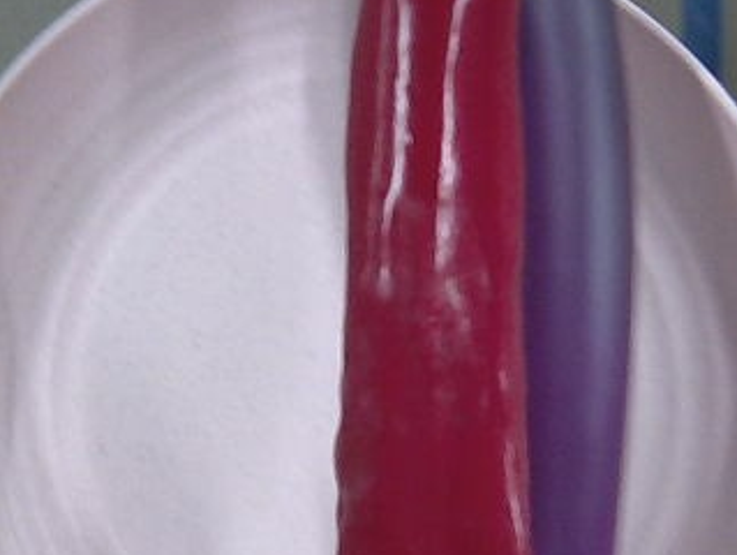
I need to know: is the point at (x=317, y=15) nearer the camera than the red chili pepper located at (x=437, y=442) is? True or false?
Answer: False.
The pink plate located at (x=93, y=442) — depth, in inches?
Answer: 11.1in or so.
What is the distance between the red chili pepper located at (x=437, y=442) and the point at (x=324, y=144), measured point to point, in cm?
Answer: About 14.6cm.
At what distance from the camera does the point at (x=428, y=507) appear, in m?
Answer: Somewhere near 0.148m.
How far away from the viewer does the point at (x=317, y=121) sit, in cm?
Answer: It's about 28.6cm away.
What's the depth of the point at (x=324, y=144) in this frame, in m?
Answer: Estimated at 0.284m.
